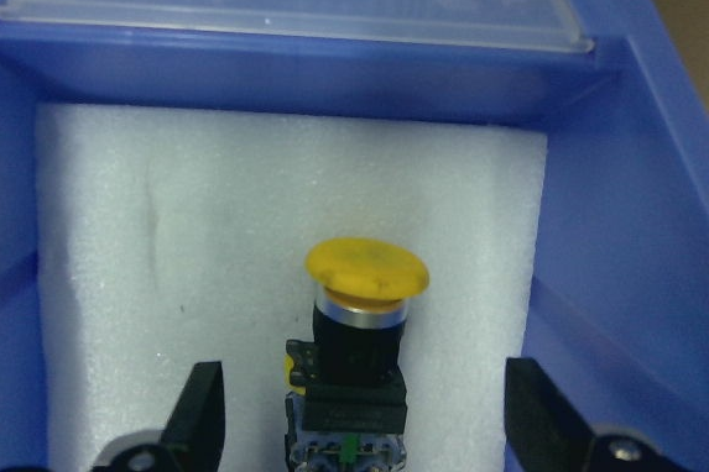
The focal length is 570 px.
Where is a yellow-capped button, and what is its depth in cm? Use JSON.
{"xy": [355, 267], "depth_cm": 17.0}
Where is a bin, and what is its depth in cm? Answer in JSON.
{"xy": [553, 48], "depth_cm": 15.5}
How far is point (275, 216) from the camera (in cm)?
19.7
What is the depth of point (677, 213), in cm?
13.0
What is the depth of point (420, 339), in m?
0.206
